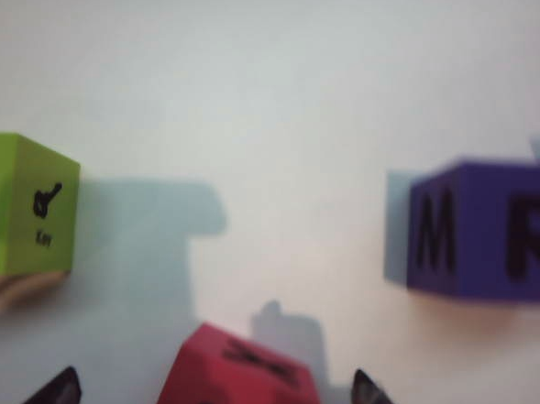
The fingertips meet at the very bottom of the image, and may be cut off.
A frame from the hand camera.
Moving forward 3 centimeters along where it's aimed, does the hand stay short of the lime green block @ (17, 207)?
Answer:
Yes.
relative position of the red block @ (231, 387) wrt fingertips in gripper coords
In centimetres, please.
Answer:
0 to the right, 4 down, 3 forward
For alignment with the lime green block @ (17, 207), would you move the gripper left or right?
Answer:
left
